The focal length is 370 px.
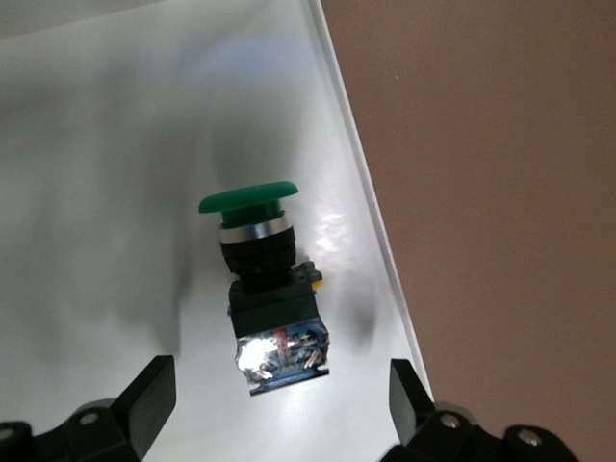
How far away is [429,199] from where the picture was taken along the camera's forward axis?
24.5 centimetres

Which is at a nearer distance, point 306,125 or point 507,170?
point 306,125

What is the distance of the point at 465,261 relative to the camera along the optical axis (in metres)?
0.253

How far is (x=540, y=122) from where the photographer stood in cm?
24.8

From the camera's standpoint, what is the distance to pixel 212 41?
0.174 meters

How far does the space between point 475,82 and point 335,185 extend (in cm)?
13.0

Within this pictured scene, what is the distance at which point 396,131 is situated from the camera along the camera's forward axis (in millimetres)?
237

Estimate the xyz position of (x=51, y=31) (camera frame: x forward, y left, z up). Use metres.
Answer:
(0.165, 0.116, 0.090)

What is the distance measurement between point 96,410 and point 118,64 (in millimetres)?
146

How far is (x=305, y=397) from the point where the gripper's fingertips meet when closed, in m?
0.043

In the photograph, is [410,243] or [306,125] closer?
[306,125]

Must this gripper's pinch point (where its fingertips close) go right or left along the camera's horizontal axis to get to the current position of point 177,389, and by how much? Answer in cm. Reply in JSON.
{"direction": "left", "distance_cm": 5.6}

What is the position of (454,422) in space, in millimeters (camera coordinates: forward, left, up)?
(103, -40, -53)

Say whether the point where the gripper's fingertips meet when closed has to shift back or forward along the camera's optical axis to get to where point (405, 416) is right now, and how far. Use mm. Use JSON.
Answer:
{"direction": "back", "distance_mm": 41}

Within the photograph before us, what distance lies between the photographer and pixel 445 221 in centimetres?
24.8

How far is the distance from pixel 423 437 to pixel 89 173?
17.3cm

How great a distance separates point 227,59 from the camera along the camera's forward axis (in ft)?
0.576

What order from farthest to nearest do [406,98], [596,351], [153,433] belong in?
[596,351] → [406,98] → [153,433]

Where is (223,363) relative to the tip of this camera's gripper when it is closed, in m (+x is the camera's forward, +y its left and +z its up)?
(0.025, 0.033, -0.007)

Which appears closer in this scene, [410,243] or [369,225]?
[369,225]

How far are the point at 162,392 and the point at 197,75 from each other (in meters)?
0.138

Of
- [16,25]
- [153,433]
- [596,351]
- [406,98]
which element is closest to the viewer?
[153,433]

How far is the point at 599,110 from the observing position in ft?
0.829

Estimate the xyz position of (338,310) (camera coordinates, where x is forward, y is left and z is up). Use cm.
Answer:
(19.4, -1.5, -4.1)

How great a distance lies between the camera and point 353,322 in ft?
0.643

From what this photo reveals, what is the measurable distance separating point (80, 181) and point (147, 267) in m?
0.050

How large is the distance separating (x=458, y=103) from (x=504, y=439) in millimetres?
203
